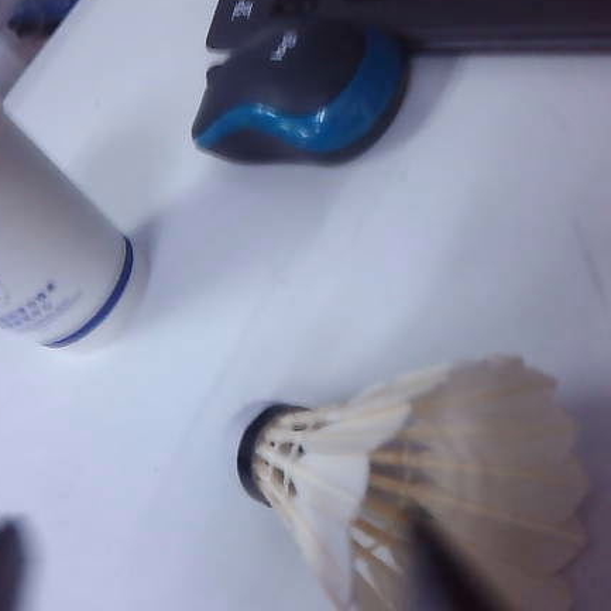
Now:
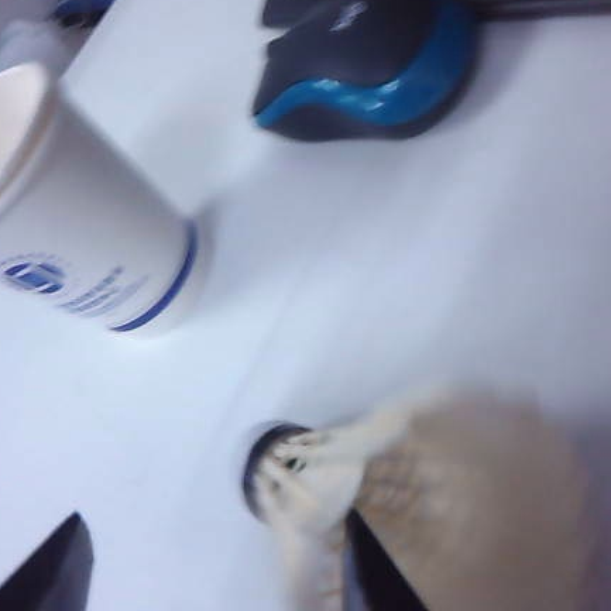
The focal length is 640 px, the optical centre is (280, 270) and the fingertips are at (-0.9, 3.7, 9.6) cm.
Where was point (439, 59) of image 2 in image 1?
[368, 91]
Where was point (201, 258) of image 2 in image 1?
[137, 274]
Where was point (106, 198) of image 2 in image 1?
[40, 215]
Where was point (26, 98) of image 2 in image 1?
out of view
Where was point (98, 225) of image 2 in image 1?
[31, 241]
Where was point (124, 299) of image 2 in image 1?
[58, 316]
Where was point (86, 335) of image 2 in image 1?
[21, 349]
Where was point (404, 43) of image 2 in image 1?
[335, 74]
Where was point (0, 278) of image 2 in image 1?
out of view
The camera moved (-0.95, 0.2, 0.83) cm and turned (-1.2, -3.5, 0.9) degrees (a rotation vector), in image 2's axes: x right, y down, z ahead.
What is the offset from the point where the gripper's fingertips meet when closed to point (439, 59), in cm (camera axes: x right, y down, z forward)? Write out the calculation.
In image 1: (368, 91)
Lens distortion: small
Without the rotation = (368, 91) rotated by (1.2, 3.5, -0.9) degrees = (406, 73)
Parallax in x = 406 - 439 = -33 px
Pixels from centre = 406 - 280 = 126 px
Depth = (focal length * move right - pixels from centre * move ahead) / parallax = (640 * (-0.95) - 126 * 0.83) / (-33) = (-608 - 104.58) / (-33) = -712.58 / (-33) = 21.6 cm
Right of the camera = (x - centre x) * depth / focal length = (439 - 280) * 21.6 / 640 = 5.4 cm
Down from the camera = (y - centre y) * depth / focal length = (59 - 270) * 21.6 / 640 = -7.1 cm
Offset = (right, down, depth) - fingertips = (5.4, -7.1, 21.6) - (-0.9, 3.7, 9.6) = (6.3, -10.8, 12.0) cm
Between the fingers? no
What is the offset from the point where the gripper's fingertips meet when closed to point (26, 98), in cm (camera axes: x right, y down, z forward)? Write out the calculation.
In image 1: out of view, so can't triangulate
Depth by eye: about 20.8 cm
Right of the camera = (x - centre x) * depth / focal length = (26 - 280) * 20.8 / 640 = -8.3 cm
Down from the camera = (y - centre y) * depth / focal length = (98 - 270) * 20.8 / 640 = -5.6 cm
Offset = (right, down, depth) - fingertips = (-8.3, -5.6, 20.8) - (-0.9, 3.7, 9.6) = (-7.4, -9.3, 11.2) cm
Between the fingers? no
